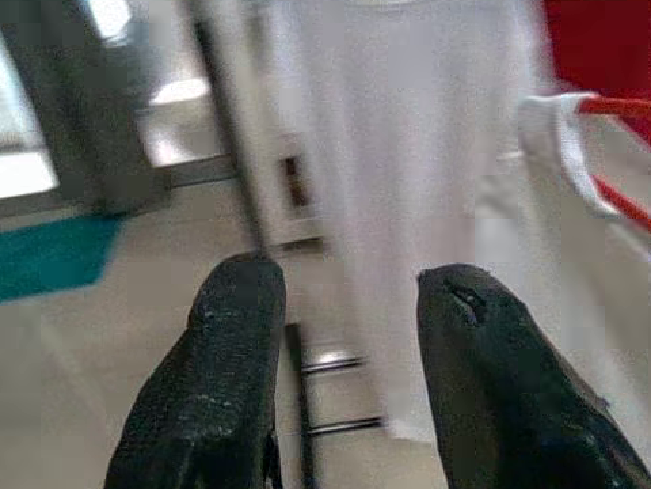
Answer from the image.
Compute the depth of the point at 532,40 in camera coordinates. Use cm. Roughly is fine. 50 cm
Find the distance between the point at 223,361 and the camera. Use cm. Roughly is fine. 7 cm
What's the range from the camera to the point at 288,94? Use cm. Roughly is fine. 75 cm
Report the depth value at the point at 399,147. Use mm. 667 mm
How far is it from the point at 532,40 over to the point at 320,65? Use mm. 274 mm
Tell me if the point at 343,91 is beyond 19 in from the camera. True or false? true
